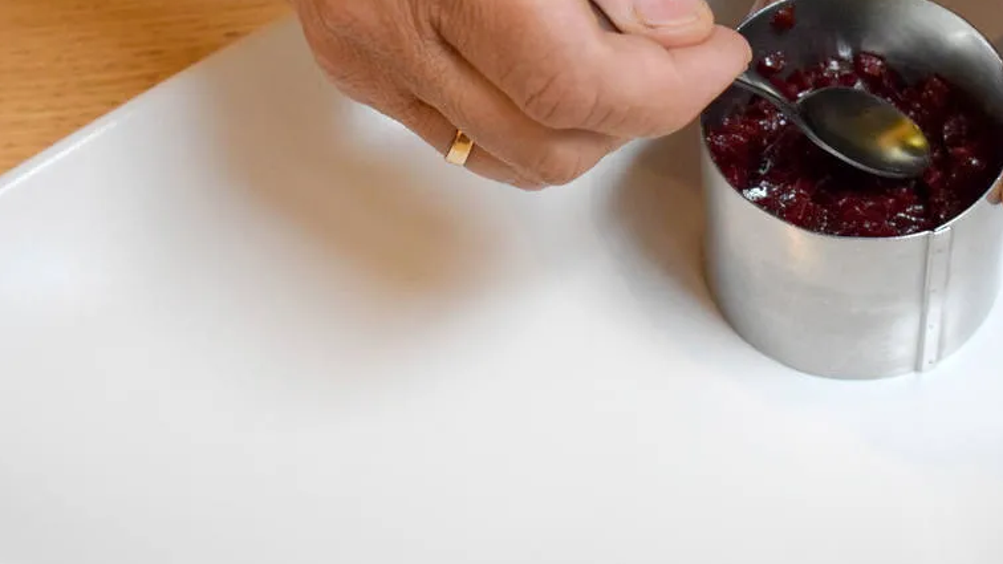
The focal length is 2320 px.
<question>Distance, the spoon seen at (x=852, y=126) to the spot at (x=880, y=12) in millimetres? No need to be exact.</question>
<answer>32</answer>
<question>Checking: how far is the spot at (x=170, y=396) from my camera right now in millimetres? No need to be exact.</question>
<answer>543</answer>
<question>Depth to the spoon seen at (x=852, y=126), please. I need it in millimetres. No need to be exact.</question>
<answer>539</answer>
